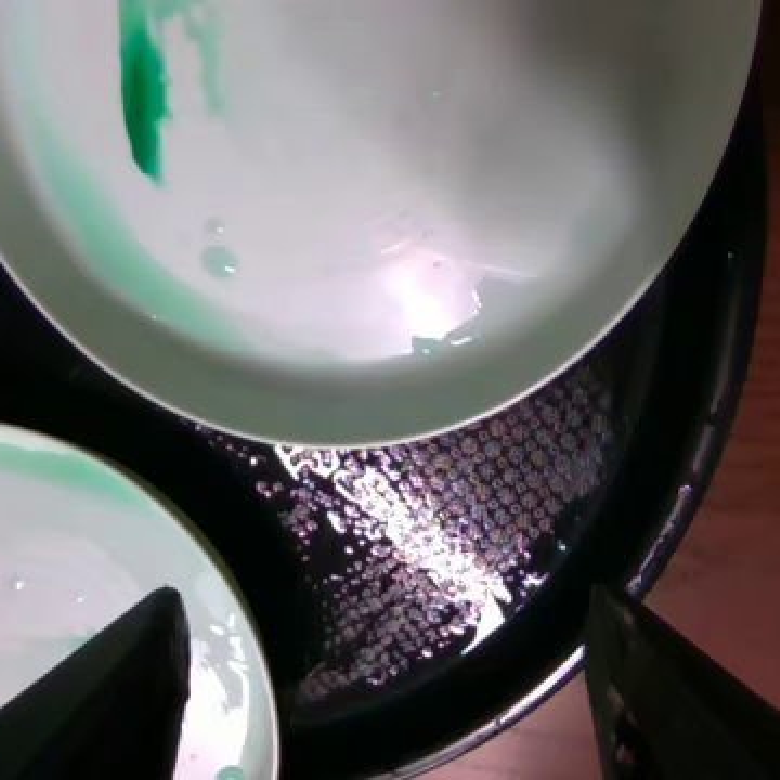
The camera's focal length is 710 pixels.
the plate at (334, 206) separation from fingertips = 11.7 centimeters
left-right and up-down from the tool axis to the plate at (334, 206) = left: 1.1 centimeters and up: 3.8 centimeters
